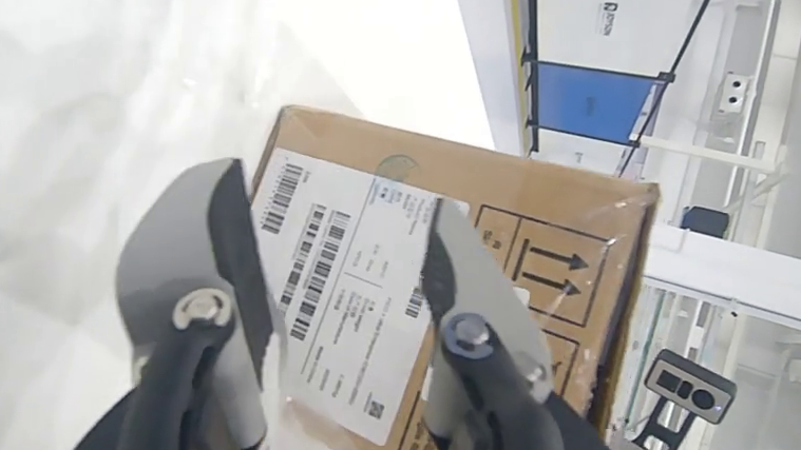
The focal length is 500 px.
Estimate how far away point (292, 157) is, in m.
0.234
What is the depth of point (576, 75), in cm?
403.3
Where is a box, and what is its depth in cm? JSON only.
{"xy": [343, 192], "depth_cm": 22.1}
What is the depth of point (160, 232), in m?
0.100
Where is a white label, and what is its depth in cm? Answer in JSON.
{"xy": [343, 238], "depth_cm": 21.6}
